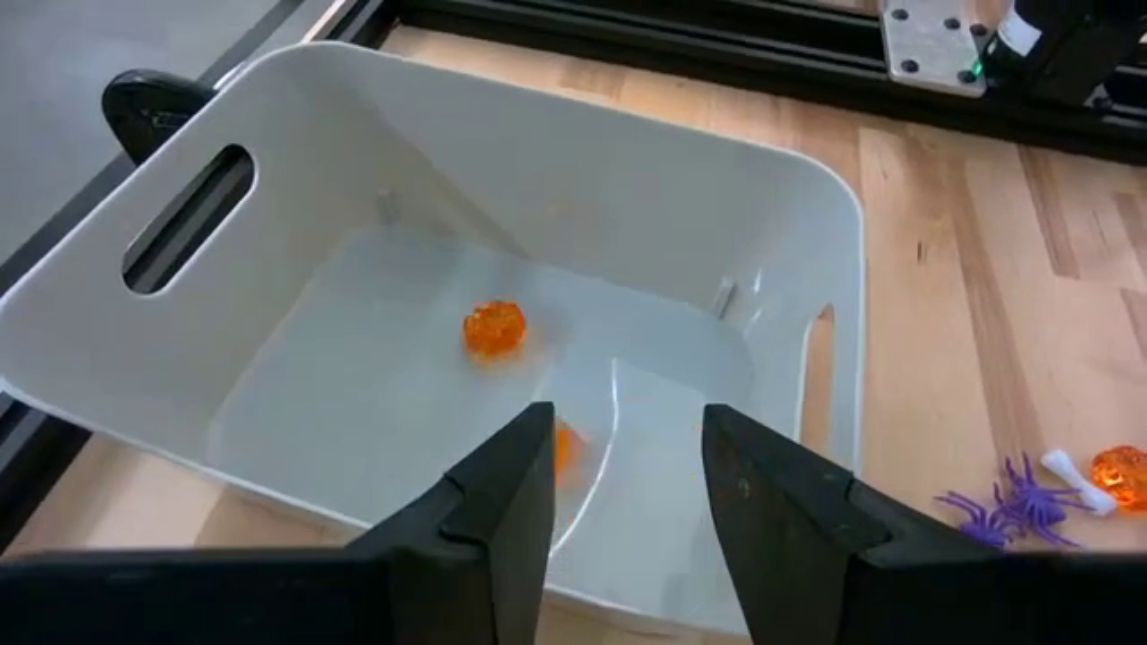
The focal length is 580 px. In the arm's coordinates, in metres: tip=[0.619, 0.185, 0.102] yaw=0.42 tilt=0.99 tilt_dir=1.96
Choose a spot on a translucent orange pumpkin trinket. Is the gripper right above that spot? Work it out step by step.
Translucent orange pumpkin trinket: pixel (495, 323)
Going straight down, the gripper lands at: (597, 562)
Error right in the image ~ -0.038 m
Error up in the image ~ 0.082 m
Image right, in the arm's axes = (cos(yaw), sin(yaw)) = (cos(0.42), sin(0.42)) = (0.913, 0.408)
Image up, in the arm's axes = (-sin(yaw), cos(yaw)) = (-0.408, 0.913)
Move = error right * image right + error up * image up = -0.038 * (0.913, 0.408) + 0.082 * (-0.408, 0.913) = (-0.068, 0.059) m
New position = tip + move = (0.619, 0.185) + (-0.068, 0.059) = (0.551, 0.244) m
Distance to move = sqrt((-0.068)**2 + 0.059**2) = 0.090 m
Lined up (within 0.02 m)? 0.090 >= 0.02, so no
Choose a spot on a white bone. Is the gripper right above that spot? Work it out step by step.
White bone: pixel (1058, 463)
Going straight down, the gripper lands at: (597, 562)
Error right in the image ~ 0.170 m
Error up in the image ~ 0.037 m
Image right, in the arm's axes = (cos(yaw), sin(yaw)) = (cos(0.42), sin(0.42)) = (0.913, 0.408)
Image up, in the arm's axes = (-sin(yaw), cos(yaw)) = (-0.408, 0.913)
Move = error right * image right + error up * image up = 0.170 * (0.913, 0.408) + 0.037 * (-0.408, 0.913) = (0.140, 0.103) m
New position = tip + move = (0.619, 0.185) + (0.140, 0.103) = (0.759, 0.288) m
Distance to move = sqrt(0.140**2 + 0.103**2) = 0.174 m
Lined up (within 0.02 m)? 0.174 >= 0.02, so no
